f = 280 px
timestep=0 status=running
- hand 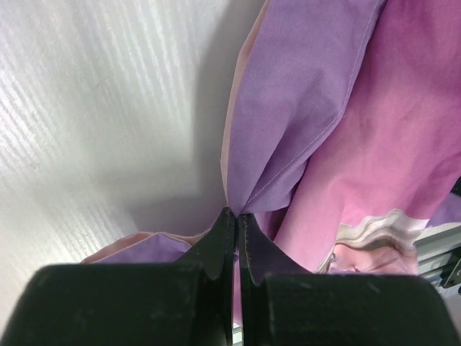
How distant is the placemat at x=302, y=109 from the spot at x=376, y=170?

6.4 cm.

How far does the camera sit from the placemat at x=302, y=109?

12.9 cm.

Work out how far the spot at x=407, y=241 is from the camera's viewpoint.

20.4 cm.

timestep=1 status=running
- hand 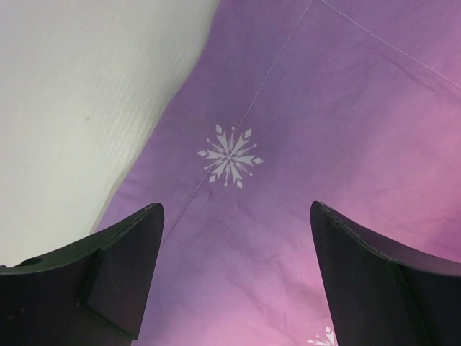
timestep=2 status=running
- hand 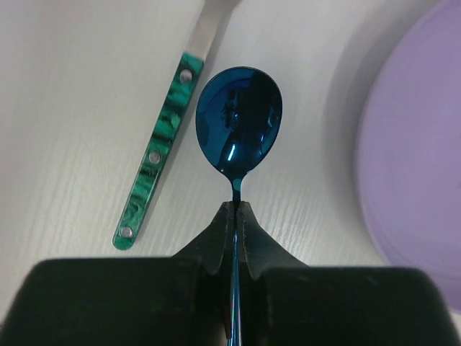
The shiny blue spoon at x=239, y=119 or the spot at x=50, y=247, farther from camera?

The spot at x=50, y=247.

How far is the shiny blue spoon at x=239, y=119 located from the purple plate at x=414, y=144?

12.4 cm.

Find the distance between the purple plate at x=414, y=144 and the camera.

18.0 cm.

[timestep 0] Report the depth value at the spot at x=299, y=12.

10.9 cm.

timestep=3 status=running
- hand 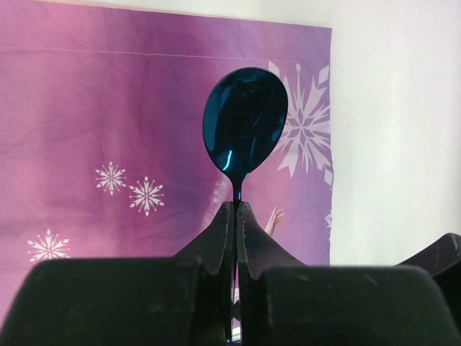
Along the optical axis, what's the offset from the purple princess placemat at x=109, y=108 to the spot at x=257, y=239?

-21.8 cm.

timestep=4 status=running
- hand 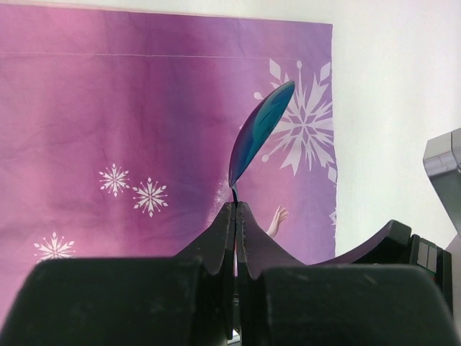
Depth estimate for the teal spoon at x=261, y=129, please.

13.6 cm.

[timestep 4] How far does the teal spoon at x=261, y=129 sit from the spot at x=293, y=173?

26.9 cm.

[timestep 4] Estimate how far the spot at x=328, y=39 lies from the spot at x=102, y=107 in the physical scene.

31.1 cm.

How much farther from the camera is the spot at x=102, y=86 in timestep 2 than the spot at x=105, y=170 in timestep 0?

3.3 cm.

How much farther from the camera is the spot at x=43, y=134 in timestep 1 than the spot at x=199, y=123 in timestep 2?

6.1 cm.

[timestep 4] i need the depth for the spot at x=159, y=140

33.4 cm.

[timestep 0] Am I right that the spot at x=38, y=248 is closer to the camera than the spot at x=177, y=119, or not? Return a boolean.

False

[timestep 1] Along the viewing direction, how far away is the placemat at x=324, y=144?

19.5 cm.

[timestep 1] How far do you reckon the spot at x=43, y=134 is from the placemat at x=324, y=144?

19.5 cm.

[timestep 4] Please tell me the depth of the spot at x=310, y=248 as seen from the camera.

41.9 cm.

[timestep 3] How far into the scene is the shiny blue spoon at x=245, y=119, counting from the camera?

13.5 cm.

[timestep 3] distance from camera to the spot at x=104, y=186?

31.6 cm.

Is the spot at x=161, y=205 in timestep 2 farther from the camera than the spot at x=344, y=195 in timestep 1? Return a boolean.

False

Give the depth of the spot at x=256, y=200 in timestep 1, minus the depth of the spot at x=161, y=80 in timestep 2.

4.4 cm.

